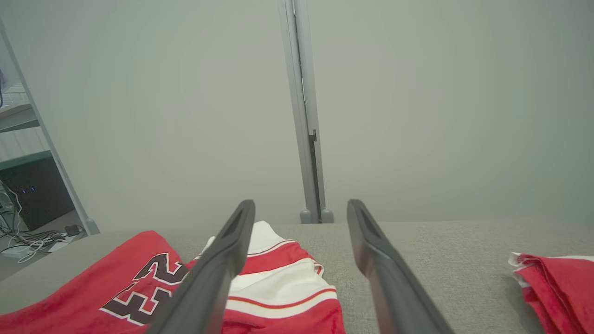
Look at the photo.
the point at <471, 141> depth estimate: 59 centimeters
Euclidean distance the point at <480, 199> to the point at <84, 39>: 129 centimeters
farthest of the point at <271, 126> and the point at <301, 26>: the point at <271, 126>
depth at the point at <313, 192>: 75 centimeters
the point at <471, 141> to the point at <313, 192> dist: 46 centimeters
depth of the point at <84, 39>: 68 centimeters
